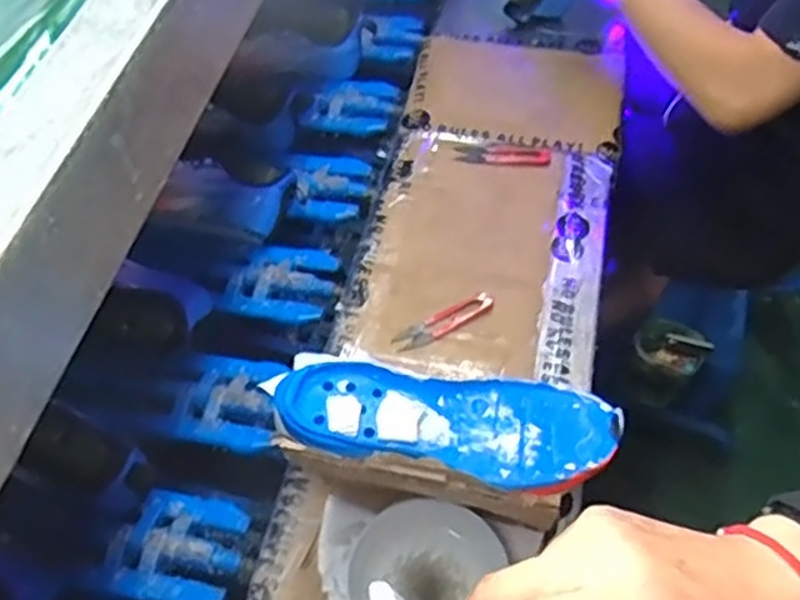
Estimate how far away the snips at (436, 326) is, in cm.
70.4
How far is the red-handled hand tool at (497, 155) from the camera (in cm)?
83.4
